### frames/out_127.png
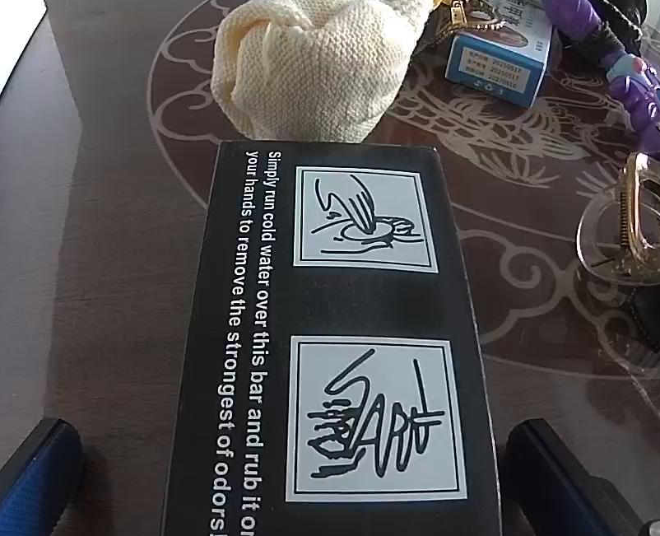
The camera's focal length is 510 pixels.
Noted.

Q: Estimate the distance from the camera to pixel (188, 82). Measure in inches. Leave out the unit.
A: 8.3
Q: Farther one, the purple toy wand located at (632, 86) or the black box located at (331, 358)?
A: purple toy wand
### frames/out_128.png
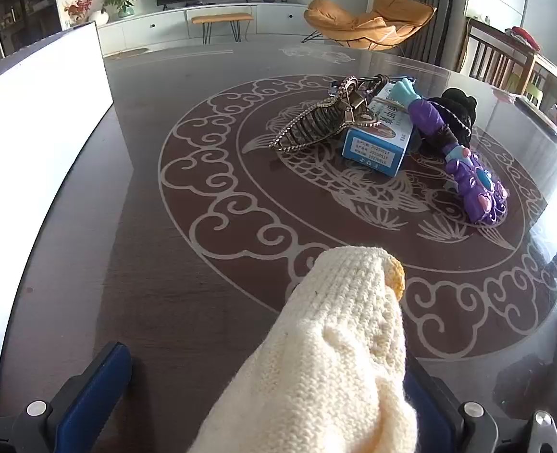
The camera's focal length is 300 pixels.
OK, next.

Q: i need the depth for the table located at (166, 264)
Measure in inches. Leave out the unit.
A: 5.6
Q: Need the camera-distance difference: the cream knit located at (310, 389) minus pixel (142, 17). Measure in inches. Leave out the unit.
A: -75.9
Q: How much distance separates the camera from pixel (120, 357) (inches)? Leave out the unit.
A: 3.6
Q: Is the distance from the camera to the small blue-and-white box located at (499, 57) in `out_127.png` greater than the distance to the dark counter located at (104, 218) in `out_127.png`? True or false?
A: True.
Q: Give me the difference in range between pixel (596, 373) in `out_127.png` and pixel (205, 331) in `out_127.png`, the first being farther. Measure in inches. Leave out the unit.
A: 1.1
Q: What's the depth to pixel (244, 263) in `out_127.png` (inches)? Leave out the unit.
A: 4.6
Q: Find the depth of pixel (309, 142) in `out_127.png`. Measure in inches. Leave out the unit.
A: 6.2
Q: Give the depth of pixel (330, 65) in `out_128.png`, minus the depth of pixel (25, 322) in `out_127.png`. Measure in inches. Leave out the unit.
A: 9.7
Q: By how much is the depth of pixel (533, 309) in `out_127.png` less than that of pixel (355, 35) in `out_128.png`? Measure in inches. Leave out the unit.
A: 54.1
